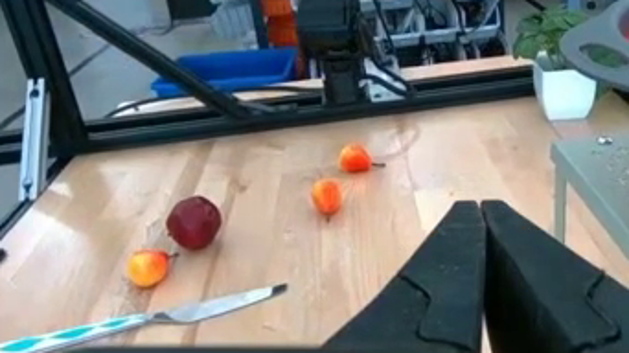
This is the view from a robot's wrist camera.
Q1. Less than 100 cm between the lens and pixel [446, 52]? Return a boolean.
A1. false

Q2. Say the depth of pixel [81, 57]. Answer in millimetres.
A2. 4131 mm

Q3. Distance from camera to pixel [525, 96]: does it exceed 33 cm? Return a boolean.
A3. true

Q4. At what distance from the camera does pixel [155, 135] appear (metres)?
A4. 0.840 m

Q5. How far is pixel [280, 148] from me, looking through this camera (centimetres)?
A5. 77.3 cm

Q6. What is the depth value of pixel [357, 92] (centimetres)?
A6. 81.3 cm

